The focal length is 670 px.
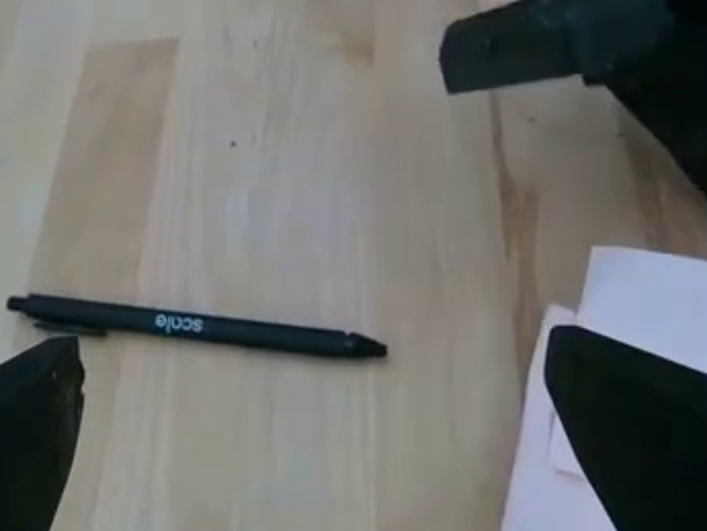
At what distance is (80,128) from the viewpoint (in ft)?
0.950

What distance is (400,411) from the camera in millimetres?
227

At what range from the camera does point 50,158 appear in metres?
0.283

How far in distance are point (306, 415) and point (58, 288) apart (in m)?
0.113

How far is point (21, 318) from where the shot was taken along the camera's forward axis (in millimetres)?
248

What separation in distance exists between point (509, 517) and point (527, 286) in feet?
0.255

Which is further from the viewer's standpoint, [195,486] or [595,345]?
[195,486]

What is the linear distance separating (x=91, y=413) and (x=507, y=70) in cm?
17.8

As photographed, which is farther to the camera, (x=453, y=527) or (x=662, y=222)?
(x=662, y=222)

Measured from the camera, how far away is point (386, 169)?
0.270 metres

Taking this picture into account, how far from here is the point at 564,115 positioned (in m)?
0.276

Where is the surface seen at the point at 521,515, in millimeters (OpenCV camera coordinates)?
(49, 75, 212)

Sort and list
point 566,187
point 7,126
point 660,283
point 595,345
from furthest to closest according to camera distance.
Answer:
1. point 7,126
2. point 566,187
3. point 660,283
4. point 595,345

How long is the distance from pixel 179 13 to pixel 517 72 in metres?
0.204

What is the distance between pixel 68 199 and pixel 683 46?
23.1 cm

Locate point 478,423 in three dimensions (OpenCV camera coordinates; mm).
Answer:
(39, 51, 225)

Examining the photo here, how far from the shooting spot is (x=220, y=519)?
21.4 centimetres

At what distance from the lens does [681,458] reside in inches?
3.35

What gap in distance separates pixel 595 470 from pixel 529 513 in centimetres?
12.0

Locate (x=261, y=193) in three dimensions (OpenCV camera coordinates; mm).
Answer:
(-38, -29, 268)

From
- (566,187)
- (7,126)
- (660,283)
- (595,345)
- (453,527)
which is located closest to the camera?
(595,345)

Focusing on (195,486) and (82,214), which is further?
(82,214)

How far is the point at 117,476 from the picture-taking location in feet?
0.724
